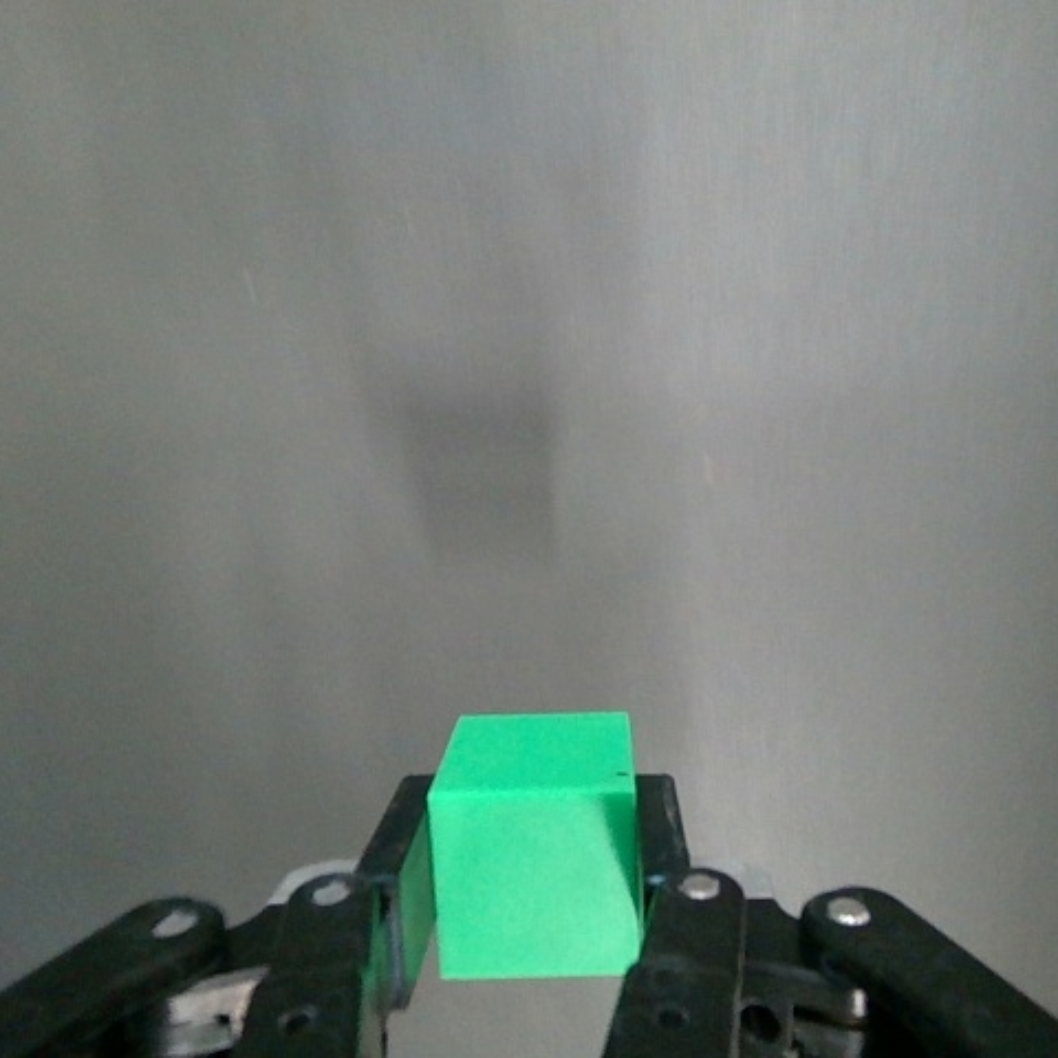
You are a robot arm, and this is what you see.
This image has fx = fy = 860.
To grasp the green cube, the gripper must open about 3.3 cm.
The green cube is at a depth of 13.7 cm.
